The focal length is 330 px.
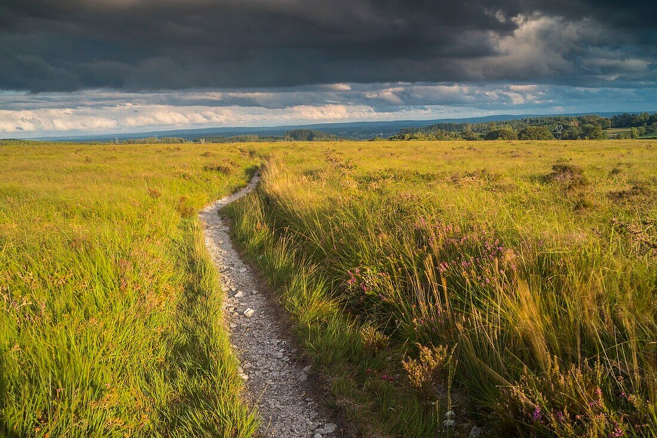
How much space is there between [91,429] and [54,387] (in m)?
0.51

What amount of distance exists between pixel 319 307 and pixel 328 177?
30.8 ft

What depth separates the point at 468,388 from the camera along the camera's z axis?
3.42 metres

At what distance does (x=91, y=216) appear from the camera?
916cm

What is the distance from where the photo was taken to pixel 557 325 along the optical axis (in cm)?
342

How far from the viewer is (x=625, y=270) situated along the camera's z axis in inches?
151

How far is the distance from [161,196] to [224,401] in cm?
1159

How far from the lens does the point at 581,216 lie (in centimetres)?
659

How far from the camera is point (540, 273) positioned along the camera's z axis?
13.5 ft

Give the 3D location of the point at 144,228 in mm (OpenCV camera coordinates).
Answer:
(-4633, 241, 8367)

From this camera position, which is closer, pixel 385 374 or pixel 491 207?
pixel 385 374

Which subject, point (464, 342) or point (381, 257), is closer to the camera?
point (464, 342)

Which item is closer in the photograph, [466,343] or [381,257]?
[466,343]

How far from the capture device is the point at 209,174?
828 inches

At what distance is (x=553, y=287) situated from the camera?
3.78 m

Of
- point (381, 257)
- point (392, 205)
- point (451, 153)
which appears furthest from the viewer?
point (451, 153)

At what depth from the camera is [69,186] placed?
1383 centimetres

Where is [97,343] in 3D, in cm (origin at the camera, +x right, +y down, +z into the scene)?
(-256, 138, 368)

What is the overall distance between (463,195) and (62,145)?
82.1 meters

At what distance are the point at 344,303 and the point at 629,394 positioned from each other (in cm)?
364

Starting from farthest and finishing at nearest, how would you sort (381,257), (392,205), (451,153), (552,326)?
(451,153) > (392,205) > (381,257) > (552,326)

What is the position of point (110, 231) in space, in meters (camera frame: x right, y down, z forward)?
(-4.41, 0.25, 6.70)

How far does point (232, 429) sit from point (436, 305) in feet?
8.92
